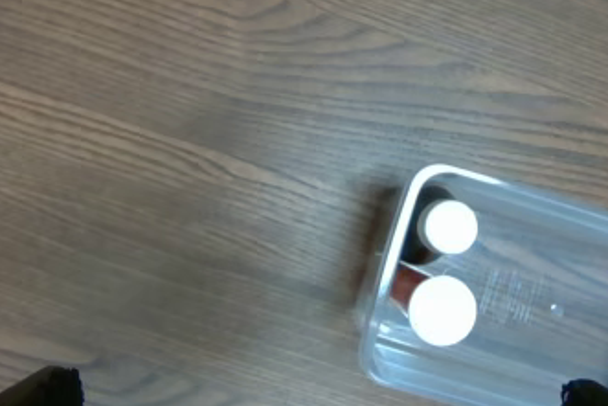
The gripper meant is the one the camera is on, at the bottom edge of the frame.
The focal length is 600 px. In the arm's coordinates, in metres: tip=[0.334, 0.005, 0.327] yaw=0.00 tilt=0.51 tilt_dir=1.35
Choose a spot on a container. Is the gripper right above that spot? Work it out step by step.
Container: pixel (566, 269)
Where the gripper would land: (259, 258)
Error right in the image ≈ 0.232 m
Error up in the image ≈ -0.008 m
Image right, in the arm's axes = (cos(yaw), sin(yaw)) = (cos(0.00), sin(0.00)) = (1.000, 0.000)
Image up, in the arm's axes = (-sin(yaw), cos(yaw)) = (0.000, 1.000)
Move = error right × image right + error up × image up = 0.232 × (1.000, 0.000) + (-0.008) × (0.000, 1.000) = (0.232, -0.008) m
New position = tip + move = (0.334, 0.005) + (0.232, -0.008) = (0.566, -0.003) m
Length of the move = √(0.232² + (-0.008)²) = 0.232 m
Lined up (within 0.02 m)? 0.232 ≥ 0.02, so no
